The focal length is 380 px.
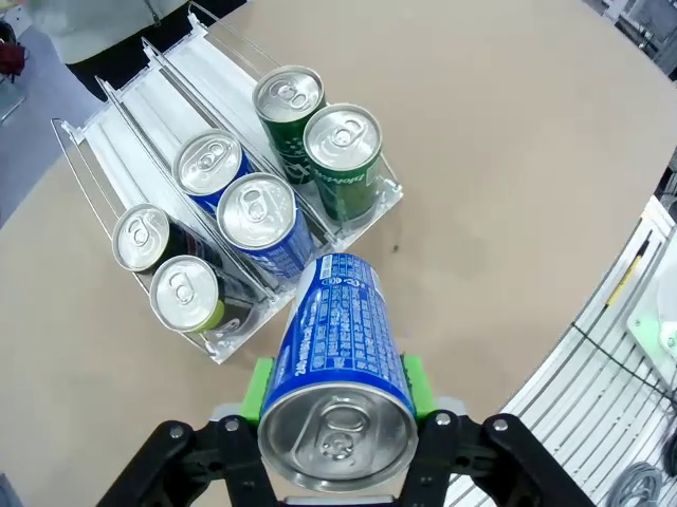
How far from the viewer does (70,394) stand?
35.0 centimetres

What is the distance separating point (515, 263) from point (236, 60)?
0.410 metres

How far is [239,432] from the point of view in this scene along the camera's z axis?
100 mm

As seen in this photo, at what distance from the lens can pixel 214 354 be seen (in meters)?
0.347

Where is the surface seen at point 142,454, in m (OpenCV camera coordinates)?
(-0.055, 0.055, 0.085)

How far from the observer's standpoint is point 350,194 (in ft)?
0.916

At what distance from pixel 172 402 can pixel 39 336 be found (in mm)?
214

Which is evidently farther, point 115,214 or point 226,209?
point 115,214

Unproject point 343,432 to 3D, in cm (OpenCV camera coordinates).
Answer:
(0.1, 5.2, 10.4)

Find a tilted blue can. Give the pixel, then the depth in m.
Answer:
[333,338], 0.119 m

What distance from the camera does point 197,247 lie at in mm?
299

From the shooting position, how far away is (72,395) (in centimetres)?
34.9

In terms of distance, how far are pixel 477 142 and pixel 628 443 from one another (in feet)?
1.715

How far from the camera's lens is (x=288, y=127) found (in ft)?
0.838

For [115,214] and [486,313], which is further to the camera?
[115,214]

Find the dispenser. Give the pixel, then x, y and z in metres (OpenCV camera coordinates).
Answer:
(175, 91), at (-0.210, -0.210, 0.422)

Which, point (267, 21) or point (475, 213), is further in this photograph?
point (267, 21)

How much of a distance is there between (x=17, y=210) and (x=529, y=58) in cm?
75.2

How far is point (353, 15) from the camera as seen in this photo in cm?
44.2
